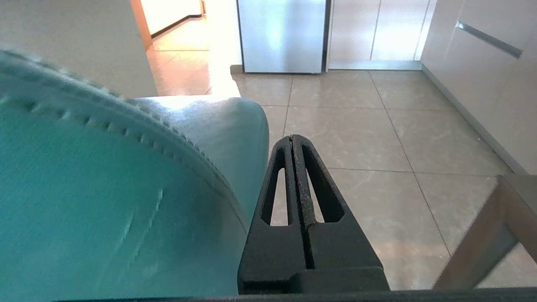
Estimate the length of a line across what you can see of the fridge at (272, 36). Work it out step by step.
Physical size ~ 65.1 cm
Endpoints: (240, 36), (326, 36)
Apparent size = 326 - 240 = 86 px
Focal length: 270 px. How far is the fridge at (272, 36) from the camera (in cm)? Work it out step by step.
Depth = focal length * physical size / apparent size = 270 * 65.1 / 86 = 204.4 cm
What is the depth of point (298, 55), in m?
2.065
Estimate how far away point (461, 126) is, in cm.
148.7
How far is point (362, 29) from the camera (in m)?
1.968
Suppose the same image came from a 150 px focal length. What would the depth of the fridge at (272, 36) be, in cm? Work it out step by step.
Depth = focal length * physical size / apparent size = 150 * 65.1 / 86 = 113.5 cm
